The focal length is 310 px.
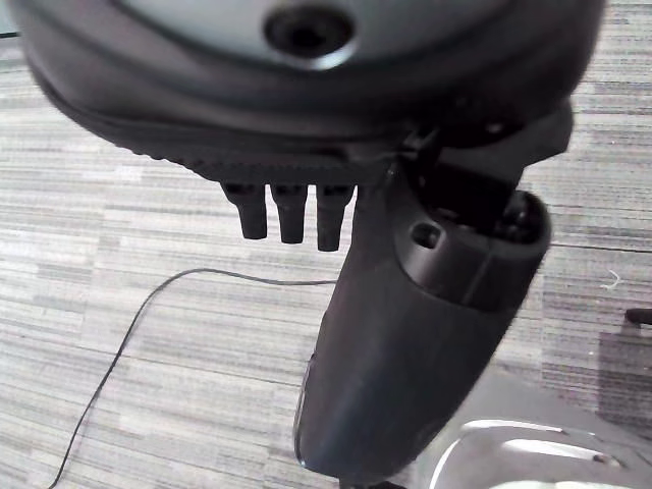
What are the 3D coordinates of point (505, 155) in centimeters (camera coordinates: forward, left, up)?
(5.4, -3.1, 1.7)

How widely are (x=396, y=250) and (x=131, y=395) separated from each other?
87.8 centimetres

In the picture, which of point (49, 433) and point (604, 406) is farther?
point (49, 433)

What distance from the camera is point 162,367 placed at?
0.720m

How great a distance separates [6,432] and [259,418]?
695 mm

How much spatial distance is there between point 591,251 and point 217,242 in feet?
2.624

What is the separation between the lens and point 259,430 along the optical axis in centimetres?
65.8

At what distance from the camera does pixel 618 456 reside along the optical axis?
112 millimetres

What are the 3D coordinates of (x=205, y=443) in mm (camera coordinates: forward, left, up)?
(673, 266, -414)

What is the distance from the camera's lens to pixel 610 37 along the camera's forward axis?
0.663m

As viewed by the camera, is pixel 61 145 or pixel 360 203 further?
pixel 61 145

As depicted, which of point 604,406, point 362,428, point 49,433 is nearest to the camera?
point 362,428

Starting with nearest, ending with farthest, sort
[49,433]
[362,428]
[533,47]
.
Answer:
1. [533,47]
2. [362,428]
3. [49,433]

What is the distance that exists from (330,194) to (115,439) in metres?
0.896

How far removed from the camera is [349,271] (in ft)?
0.269

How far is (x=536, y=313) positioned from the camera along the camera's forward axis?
0.610m

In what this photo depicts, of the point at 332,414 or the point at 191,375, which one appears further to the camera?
the point at 191,375

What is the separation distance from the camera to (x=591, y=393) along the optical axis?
0.575m

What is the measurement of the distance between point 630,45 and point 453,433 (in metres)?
0.941

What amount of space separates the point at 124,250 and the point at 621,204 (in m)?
1.121

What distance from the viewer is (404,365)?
0.065 m

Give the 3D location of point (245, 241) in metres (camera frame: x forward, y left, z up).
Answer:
(0.736, 0.196, 0.030)

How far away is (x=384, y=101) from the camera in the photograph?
0.047m
